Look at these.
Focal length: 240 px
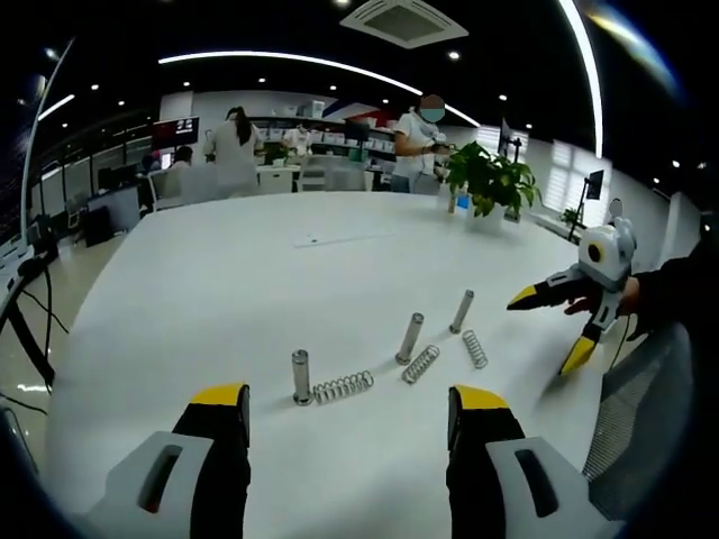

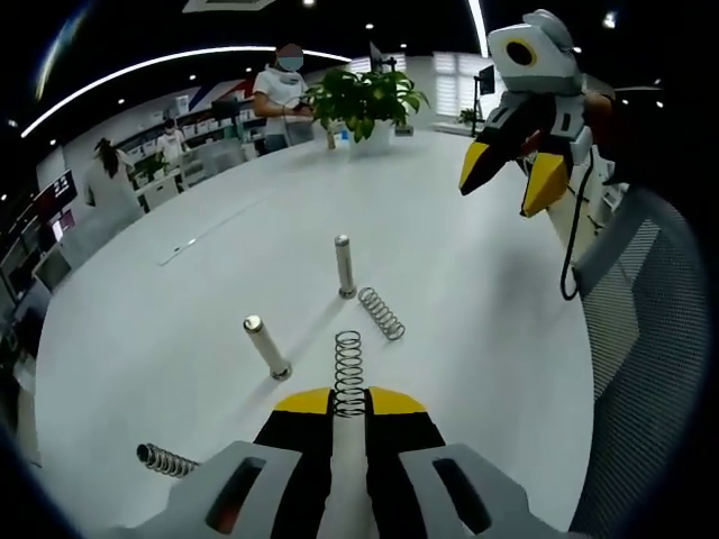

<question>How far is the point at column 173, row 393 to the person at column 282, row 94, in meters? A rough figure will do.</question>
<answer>Estimated: 1.5 metres.</answer>
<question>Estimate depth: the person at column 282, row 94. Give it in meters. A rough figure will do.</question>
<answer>Maybe 1.0 metres.</answer>
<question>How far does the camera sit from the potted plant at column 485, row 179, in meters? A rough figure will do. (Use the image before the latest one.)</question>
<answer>Depth: 0.7 metres.</answer>
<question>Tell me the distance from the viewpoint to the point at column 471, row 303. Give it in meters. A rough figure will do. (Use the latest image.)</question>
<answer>Estimated at 0.2 metres.</answer>
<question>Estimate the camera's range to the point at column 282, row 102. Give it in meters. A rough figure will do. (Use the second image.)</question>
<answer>The point at column 282, row 102 sits about 1.0 metres away.</answer>
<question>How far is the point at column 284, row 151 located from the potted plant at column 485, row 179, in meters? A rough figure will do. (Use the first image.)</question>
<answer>Just about 3.2 metres.</answer>
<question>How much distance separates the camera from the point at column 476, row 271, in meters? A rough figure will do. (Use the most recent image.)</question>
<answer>About 0.2 metres from the camera.</answer>
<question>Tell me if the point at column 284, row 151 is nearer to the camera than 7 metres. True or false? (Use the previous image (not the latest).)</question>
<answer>True.</answer>
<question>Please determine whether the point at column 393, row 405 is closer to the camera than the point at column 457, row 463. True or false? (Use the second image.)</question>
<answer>False.</answer>
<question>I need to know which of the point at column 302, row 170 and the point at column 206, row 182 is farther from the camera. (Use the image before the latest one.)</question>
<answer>That's the point at column 302, row 170.</answer>
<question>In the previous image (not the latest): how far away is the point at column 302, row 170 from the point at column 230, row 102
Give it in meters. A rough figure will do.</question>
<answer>They're about 3.3 metres apart.</answer>
